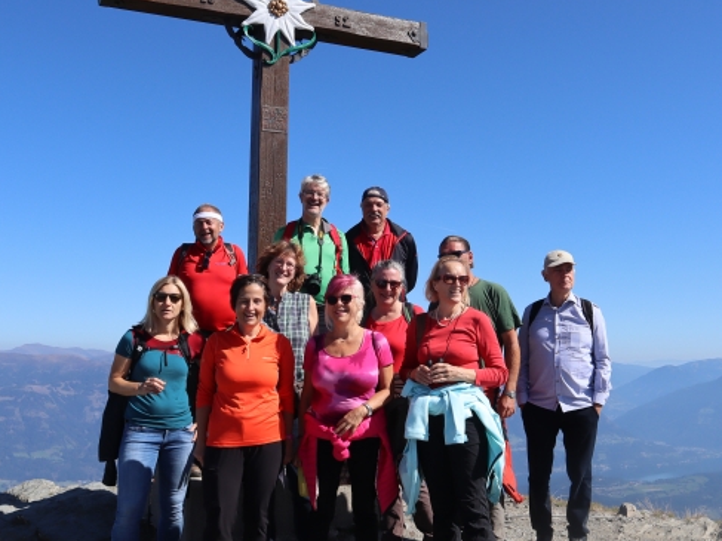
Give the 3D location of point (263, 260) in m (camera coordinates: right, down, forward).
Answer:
(-0.72, -0.08, 5.28)

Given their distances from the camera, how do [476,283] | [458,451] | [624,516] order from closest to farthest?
1. [458,451]
2. [476,283]
3. [624,516]

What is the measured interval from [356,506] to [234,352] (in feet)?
4.43

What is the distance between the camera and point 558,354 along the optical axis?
568cm

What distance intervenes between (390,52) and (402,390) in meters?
4.28

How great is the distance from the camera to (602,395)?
5.67 meters

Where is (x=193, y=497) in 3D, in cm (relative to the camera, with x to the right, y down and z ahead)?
(-137, 187, 596)

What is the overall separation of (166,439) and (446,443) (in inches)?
78.5

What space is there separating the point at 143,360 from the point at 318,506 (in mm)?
1584

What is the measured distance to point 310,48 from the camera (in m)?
6.98

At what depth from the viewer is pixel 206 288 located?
5530 mm

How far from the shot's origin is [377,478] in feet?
16.5

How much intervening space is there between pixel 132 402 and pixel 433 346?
2159 mm

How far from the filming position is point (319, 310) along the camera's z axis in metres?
5.48

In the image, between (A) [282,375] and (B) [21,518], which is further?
(B) [21,518]

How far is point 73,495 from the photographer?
23.6ft

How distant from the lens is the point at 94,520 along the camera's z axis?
676 centimetres

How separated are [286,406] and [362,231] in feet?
5.82

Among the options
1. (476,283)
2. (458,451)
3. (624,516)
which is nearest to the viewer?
(458,451)

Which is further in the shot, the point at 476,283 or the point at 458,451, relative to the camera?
the point at 476,283

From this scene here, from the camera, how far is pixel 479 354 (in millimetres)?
4858

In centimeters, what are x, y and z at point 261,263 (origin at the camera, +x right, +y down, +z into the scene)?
(-74, -6, 529)

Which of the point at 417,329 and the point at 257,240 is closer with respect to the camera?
the point at 417,329
